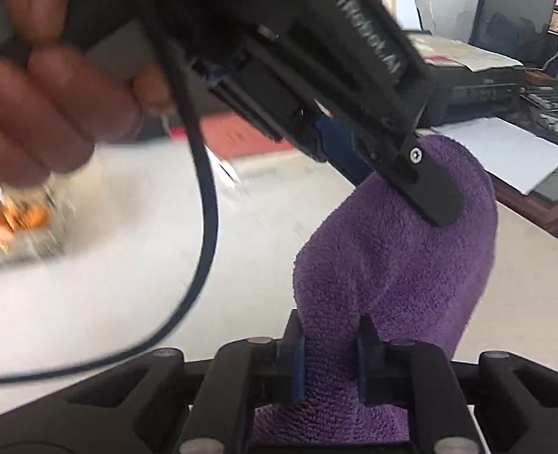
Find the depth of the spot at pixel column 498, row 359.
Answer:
Maybe 82 millimetres.
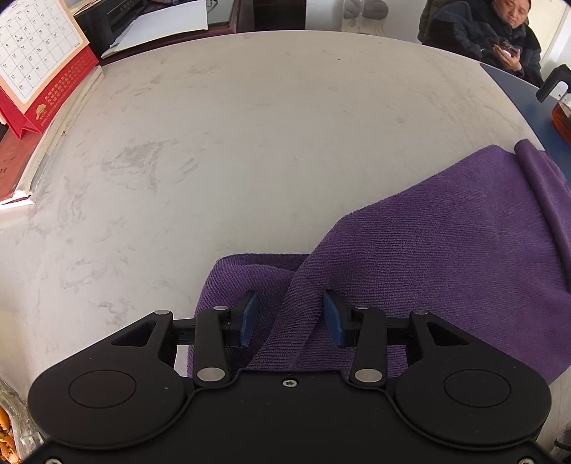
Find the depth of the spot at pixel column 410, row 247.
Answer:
Maybe 170 millimetres.
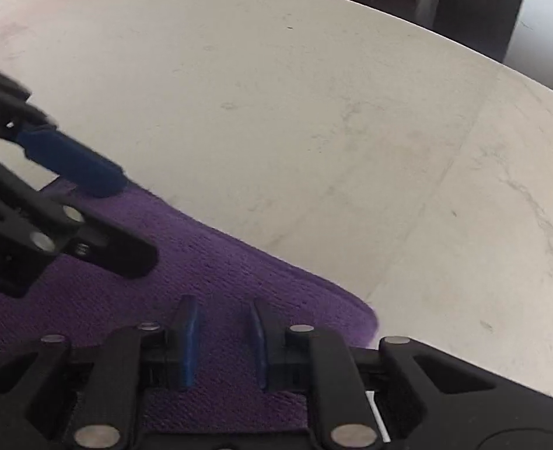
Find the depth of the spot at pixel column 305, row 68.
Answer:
Maybe 319 millimetres.
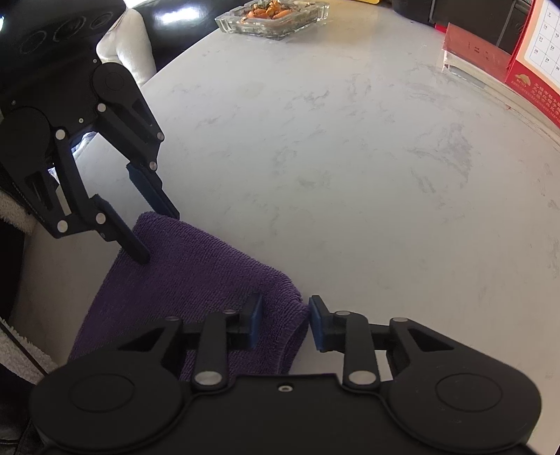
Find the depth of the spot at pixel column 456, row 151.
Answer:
Maybe 208 millimetres.
